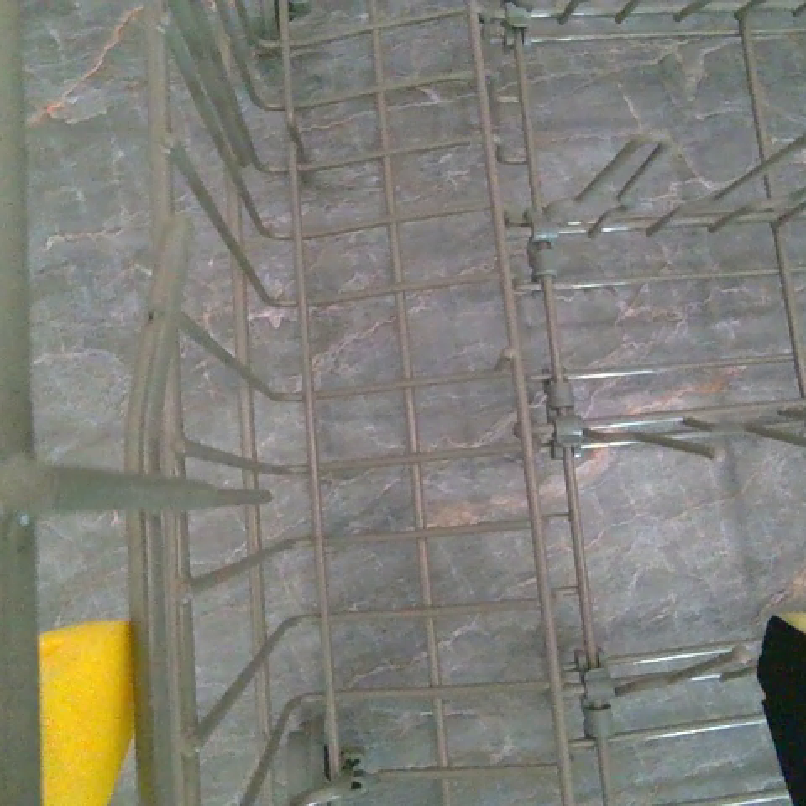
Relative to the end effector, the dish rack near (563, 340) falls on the right.
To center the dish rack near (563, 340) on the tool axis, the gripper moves 5.3 centimeters to the right and 3.7 centimeters down.
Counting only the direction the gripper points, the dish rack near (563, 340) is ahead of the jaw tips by 22.8 centimeters.
